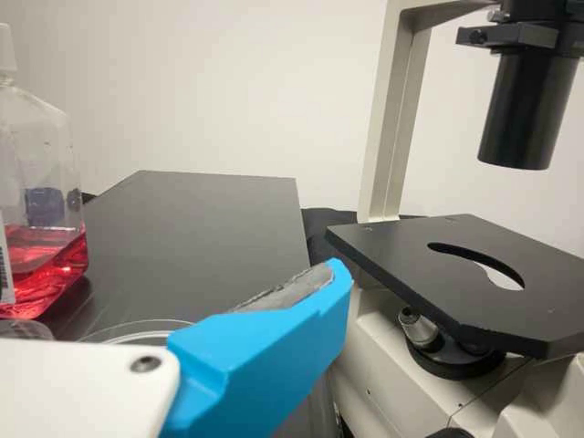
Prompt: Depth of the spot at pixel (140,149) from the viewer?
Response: About 1076 mm.

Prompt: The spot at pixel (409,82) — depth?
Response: Estimated at 414 mm.

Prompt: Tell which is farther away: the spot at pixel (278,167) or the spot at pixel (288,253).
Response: the spot at pixel (278,167)

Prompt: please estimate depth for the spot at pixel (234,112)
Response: 1029 mm.

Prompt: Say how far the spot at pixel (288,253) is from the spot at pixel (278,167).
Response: The distance is about 703 mm.

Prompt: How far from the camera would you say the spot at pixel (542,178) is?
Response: That's 1060 mm.

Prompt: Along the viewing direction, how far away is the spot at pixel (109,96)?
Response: 1036 mm.

